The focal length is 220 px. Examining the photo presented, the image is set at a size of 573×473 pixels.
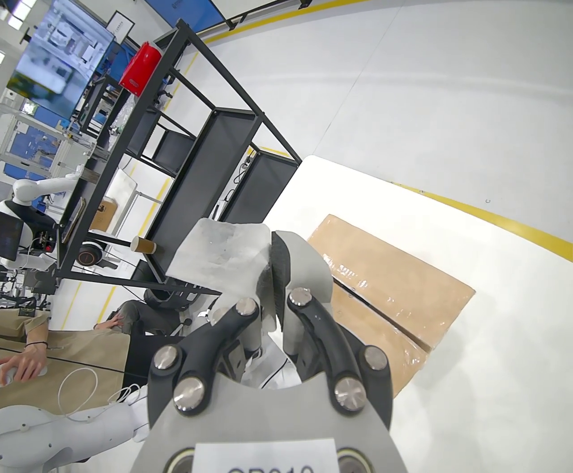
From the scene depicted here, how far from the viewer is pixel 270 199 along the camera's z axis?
1.148 m

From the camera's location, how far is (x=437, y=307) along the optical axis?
0.342 metres

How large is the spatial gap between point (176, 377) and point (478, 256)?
0.612 metres

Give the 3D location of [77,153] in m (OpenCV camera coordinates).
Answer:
(-2.618, -1.096, 2.659)

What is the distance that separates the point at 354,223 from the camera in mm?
640

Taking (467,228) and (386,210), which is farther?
(386,210)

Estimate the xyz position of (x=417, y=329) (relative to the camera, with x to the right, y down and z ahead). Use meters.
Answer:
(0.223, 0.149, 0.340)

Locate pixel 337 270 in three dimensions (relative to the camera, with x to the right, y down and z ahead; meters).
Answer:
(0.119, 0.071, 0.446)

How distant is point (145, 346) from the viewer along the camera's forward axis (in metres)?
0.809

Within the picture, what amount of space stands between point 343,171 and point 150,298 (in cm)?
158.9

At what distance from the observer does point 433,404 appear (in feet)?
1.424

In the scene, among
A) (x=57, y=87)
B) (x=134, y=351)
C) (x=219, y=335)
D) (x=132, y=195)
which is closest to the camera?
(x=219, y=335)

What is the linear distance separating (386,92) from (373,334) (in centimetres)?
163.7

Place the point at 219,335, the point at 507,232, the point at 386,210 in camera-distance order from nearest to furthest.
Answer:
the point at 219,335, the point at 507,232, the point at 386,210

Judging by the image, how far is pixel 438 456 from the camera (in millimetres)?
401

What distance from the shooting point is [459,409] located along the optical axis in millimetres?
407

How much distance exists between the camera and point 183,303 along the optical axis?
1693 mm

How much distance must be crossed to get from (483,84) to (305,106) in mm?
1208

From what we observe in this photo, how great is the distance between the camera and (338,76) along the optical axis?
66.02 inches

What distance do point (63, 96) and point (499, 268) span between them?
4.806m

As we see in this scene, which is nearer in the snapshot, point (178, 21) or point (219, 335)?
point (219, 335)

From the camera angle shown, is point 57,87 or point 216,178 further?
point 57,87

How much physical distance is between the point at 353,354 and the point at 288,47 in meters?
2.970
